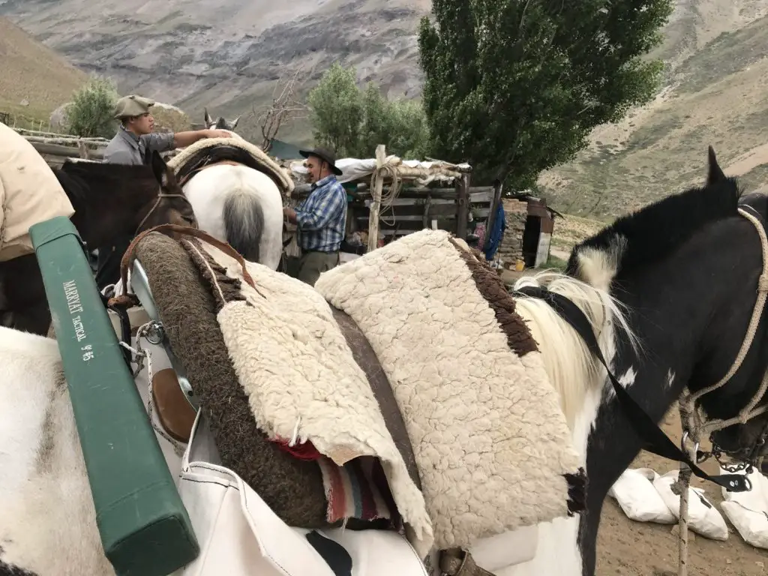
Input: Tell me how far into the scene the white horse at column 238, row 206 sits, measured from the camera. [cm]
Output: ~280.2 cm
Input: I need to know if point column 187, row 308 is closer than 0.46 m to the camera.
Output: No
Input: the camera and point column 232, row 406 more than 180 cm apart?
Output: No
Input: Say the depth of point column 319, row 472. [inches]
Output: ~35.0 in
